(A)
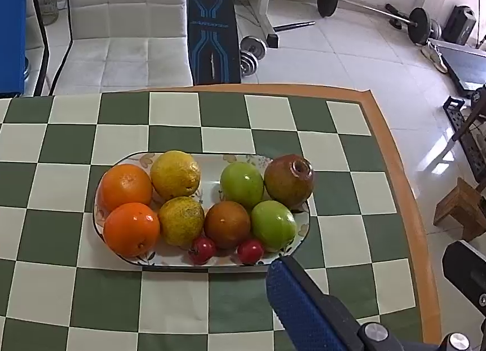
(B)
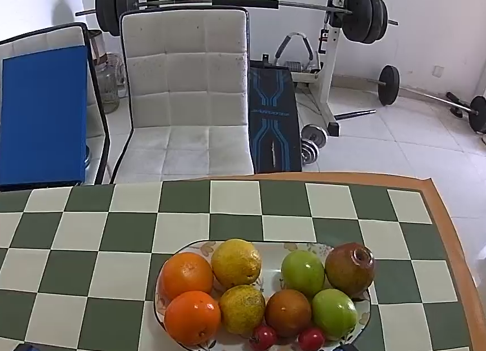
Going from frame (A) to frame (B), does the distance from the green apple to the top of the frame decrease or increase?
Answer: increase
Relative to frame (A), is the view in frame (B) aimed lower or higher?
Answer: higher
